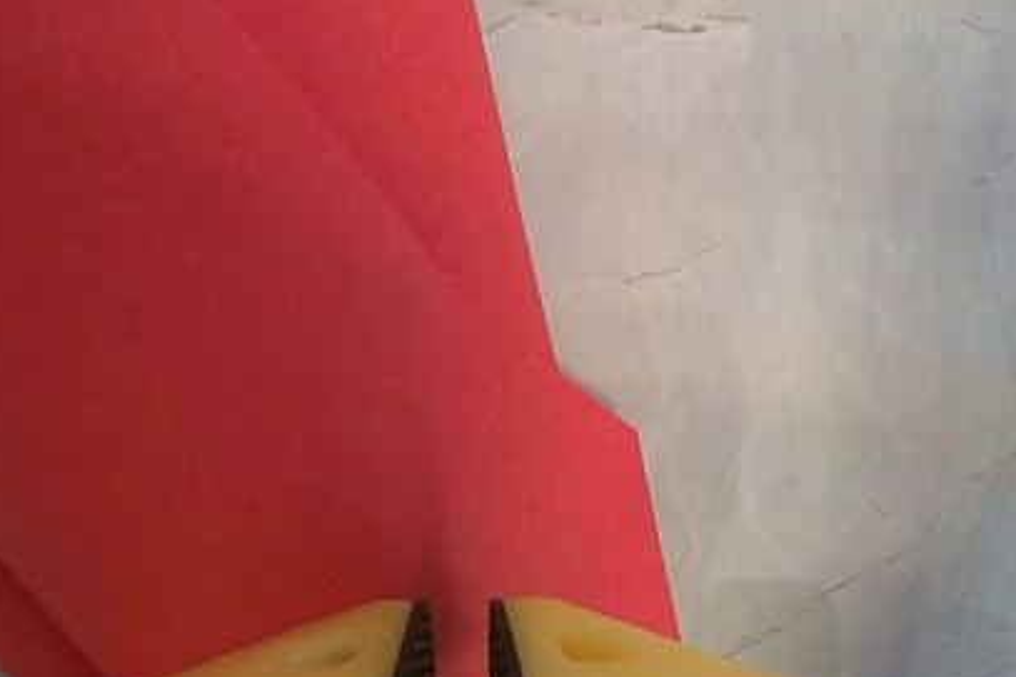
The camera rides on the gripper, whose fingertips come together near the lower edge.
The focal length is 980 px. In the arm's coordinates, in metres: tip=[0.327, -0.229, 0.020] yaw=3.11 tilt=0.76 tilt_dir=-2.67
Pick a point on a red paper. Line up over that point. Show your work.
Red paper: pixel (93, 261)
Where the gripper would land: (441, 638)
Offset right in the image ≈ -0.033 m
Offset up in the image ≈ 0.039 m
Image right, in the arm's axes = (cos(yaw), sin(yaw)) = (cos(3.11), sin(3.11)) = (-1.000, 0.032)
Image up, in the arm's axes = (-sin(yaw), cos(yaw)) = (-0.032, -1.000)
Move = offset right · image right + offset up · image up = -0.033 · (-1.000, 0.032) + 0.039 · (-0.032, -1.000) = (0.032, -0.040) m
Goal = tip + move = (0.327, -0.229) + (0.032, -0.040) = (0.359, -0.269) m
Distance to move = √(0.032² + (-0.040)²) = 0.051 m
Lined up before moving (within 0.02 m)? 0.051 ≥ 0.02, so no
